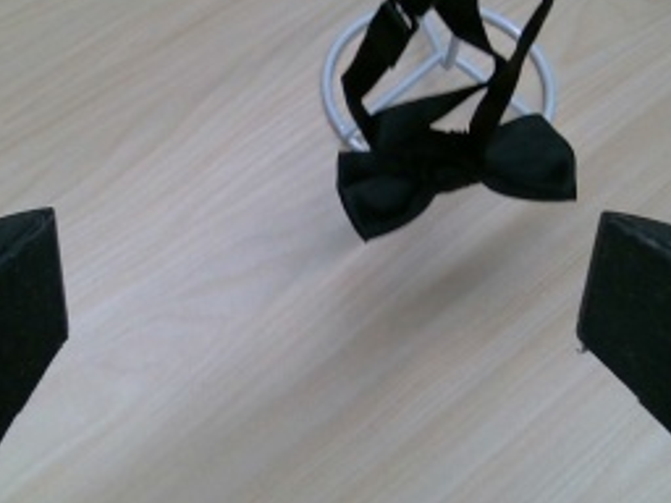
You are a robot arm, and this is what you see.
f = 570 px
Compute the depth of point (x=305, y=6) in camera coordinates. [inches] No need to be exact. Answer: Somewhere near 15 inches.
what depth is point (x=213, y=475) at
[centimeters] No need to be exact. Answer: 26 centimeters or so.
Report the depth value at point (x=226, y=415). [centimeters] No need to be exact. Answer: Point (x=226, y=415) sits about 27 centimeters away.
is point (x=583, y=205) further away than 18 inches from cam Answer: nope
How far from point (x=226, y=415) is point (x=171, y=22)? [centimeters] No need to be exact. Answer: ~26 centimeters
